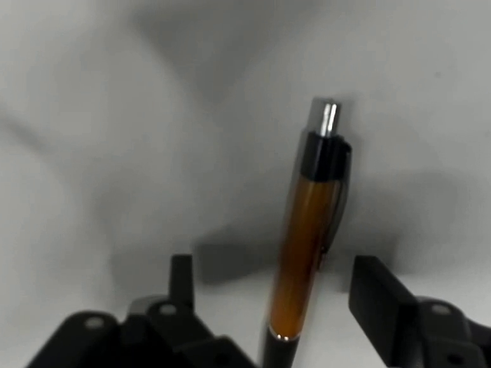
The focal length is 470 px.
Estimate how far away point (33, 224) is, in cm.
16.9
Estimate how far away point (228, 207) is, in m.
0.165
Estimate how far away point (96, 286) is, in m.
0.181
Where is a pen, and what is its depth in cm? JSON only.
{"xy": [303, 244], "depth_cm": 16.2}
